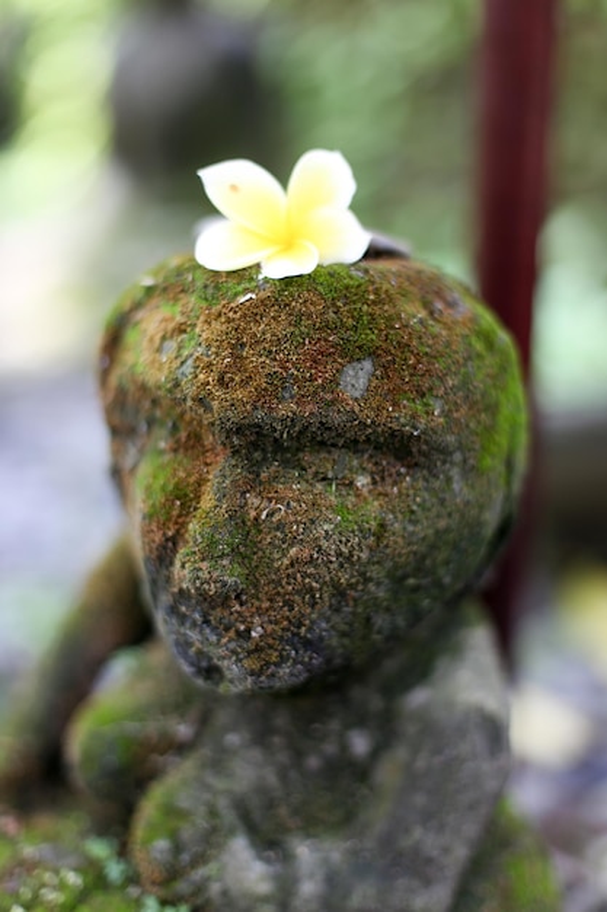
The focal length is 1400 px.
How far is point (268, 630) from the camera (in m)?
0.595
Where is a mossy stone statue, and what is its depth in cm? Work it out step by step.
Pixel: (309, 459)
Endpoints: (184, 663), (425, 267)
Apparent size = √((425 − 184)² + (663 − 267)²) = 464 px
True size ≈ 19.8 cm
Depth = focal length × true size / apparent size = 1400 × 19.8 / 464 = 59.7 cm
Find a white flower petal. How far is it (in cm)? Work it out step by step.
Pixel: (246, 195)
Endpoints: (208, 166), (284, 225)
Apparent size = √((284 − 208)² + (225 − 166)²) = 96 px
True size ≈ 4.1 cm
Depth = focal length × true size / apparent size = 1400 × 4.1 / 96 = 59.8 cm
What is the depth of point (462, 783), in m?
0.666
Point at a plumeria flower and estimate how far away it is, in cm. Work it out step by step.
Pixel: (281, 216)
Endpoints: (208, 223), (350, 211)
Apparent size = √((350 − 208)² + (223 − 211)²) = 143 px
True size ≈ 6.1 cm
Depth = focal length × true size / apparent size = 1400 × 6.1 / 143 = 59.7 cm
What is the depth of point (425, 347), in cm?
59.9
